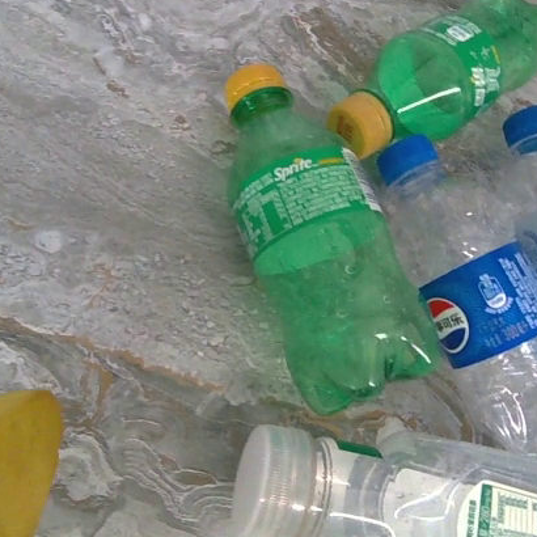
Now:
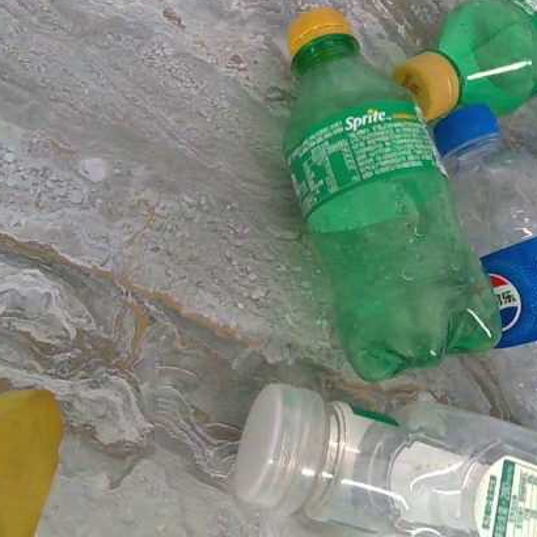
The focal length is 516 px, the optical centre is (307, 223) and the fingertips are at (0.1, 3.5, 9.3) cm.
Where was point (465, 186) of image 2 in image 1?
[411, 214]
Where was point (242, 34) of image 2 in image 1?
[185, 95]
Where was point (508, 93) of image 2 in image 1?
[446, 119]
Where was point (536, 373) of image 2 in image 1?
[490, 391]
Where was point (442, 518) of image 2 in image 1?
out of view
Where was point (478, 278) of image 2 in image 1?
[413, 308]
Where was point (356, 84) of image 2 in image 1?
[290, 133]
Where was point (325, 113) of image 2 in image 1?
[257, 165]
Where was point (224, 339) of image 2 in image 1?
[187, 388]
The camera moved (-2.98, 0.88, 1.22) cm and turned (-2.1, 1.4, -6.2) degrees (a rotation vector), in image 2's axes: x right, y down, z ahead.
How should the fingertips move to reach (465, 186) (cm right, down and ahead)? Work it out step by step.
In image 1: (411, 214)
Lens distortion: small
With the camera's turn undone = (411, 214) rotated by (2.1, -1.4, 6.2) degrees = (399, 206)
Disparity in x = 399 − 465 = -66 px
Pixels from centre = 399 − 307 = 92 px
Depth = (focal length × move right − pixels from centre × move ahead) ÷ disparity = (516 × (-2.98) − 92 × 1.22) ÷ (-66) = (-1537.68 − 112.24) ÷ (-66) = -1649.92 ÷ (-66) = 25.0 cm
Right of the camera = (x − centre x) × depth ÷ focal length = (465 − 307) × 25.0 ÷ 516 = 7.7 cm
Down from the camera = (y − centre y) × depth ÷ focal length = (186 − 223) × 25.0 ÷ 516 = -1.8 cm
From the fingertips = (right, down, depth) − fingertips = (7.7, -1.8, 25.0) − (0.1, 3.5, 9.3) = (7.6, -5.3, 15.7) cm
Would closing now pinch that exact spot? no
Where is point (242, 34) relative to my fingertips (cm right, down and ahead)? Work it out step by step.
In image 1: (185, 95)
Lens distortion: small
With the camera's turn undone = (185, 95) rotated by (2.1, -1.4, 6.2) degrees = (186, 61)
Disparity in x = 186 − 242 = -56 px
Pixels from centre = 186 − 307 = -121 px
Depth = (focal length × move right − pixels from centre × move ahead) ÷ disparity = (516 × (-2.98) − (-121) × 1.22) ÷ (-56) = (-1537.68 − (-147.62)) ÷ (-56) = -1390.06 ÷ (-56) = 24.8 cm
Right of the camera = (x − centre x) × depth ÷ focal length = (242 − 307) × 24.8 ÷ 516 = -3.1 cm
Down from the camera = (y − centre y) × depth ÷ focal length = (34 − 223) × 24.8 ÷ 516 = -9.1 cm
From the fingertips = (right, down, depth) − fingertips = (-3.1, -9.1, 24.8) − (0.1, 3.5, 9.3) = (-3.2, -12.6, 15.5) cm
Would closing now pinch that exact spot? no
